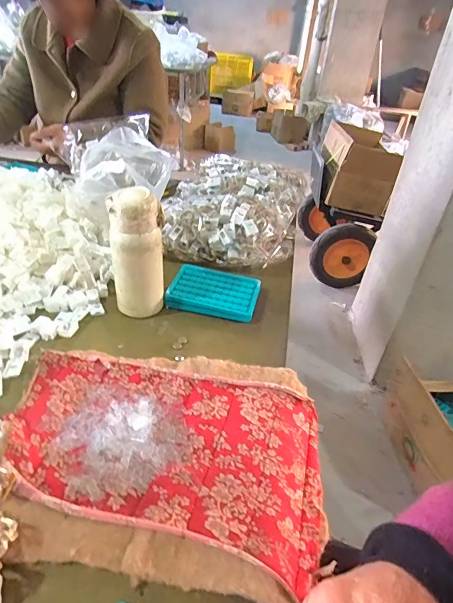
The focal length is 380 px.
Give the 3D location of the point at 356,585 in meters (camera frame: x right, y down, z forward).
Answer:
(0.077, 0.168, 0.226)

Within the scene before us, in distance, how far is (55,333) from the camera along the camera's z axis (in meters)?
0.508

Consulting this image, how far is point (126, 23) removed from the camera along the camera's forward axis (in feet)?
3.310

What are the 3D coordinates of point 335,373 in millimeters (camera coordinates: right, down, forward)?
(408, 269, 1432)

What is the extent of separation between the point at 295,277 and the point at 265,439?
1.692 metres

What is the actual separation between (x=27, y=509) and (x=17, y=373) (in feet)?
0.574

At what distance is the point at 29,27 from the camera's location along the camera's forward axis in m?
1.063

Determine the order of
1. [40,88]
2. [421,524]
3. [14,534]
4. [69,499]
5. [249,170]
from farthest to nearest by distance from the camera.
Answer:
[40,88] → [249,170] → [69,499] → [14,534] → [421,524]

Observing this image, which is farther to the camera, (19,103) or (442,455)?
(19,103)

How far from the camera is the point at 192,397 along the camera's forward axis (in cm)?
43.3

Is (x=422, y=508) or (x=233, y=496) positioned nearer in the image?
(x=422, y=508)

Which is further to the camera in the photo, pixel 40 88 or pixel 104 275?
pixel 40 88

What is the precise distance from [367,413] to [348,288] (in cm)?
70.9

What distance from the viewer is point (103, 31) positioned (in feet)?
3.311

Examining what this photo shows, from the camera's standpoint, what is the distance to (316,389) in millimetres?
1349

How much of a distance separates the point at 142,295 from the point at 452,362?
1191 mm

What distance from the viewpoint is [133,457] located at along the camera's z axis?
1.206 ft

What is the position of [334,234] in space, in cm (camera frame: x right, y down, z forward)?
(49.2, -30.6, 174.2)

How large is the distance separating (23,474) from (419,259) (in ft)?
3.664

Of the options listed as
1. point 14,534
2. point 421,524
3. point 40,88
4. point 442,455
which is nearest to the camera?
point 421,524

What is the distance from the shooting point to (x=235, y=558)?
0.305m

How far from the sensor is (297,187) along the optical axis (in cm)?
83.5

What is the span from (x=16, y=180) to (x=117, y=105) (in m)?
0.540
